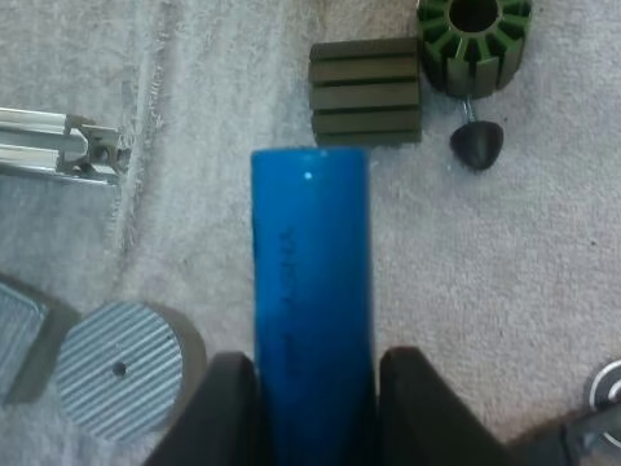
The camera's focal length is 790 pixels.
> Let's figure out how wide the round ribbed disc at pixel (119, 369) is.
4.8 centimeters
> What's the depth of the metal fixture at pixel (472, 9) in this frame?
28.5 centimeters
